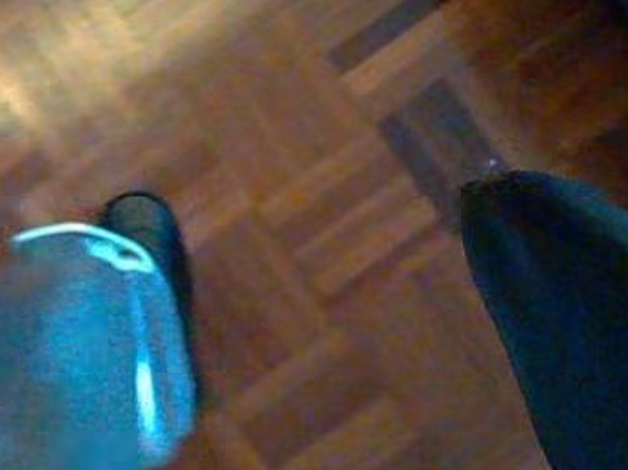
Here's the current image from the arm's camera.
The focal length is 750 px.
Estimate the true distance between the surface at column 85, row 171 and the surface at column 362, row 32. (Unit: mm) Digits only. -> 268
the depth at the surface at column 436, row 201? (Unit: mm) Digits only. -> 664
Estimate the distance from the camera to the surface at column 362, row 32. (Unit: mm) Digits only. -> 634
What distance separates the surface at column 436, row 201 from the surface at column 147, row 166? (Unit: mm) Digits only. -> 253
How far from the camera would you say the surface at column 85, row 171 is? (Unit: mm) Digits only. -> 619
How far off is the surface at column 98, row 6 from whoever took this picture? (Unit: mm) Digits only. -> 598
